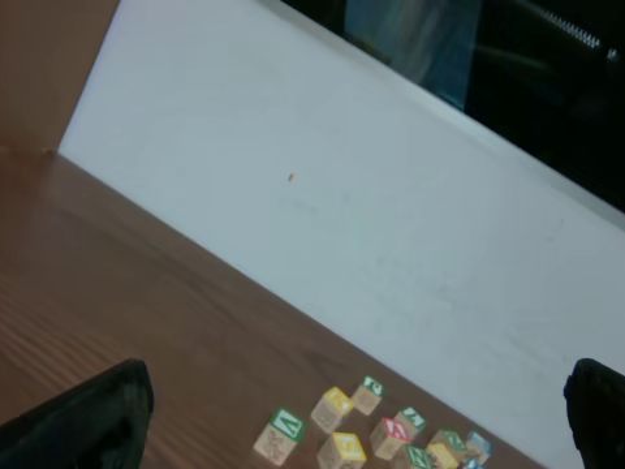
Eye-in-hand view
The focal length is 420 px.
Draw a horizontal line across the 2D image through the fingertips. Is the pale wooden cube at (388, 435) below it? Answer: Yes.
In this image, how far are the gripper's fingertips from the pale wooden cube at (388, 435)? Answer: 394 mm.
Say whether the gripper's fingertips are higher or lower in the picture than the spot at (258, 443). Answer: Higher.
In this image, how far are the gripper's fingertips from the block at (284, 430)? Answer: 315 mm.
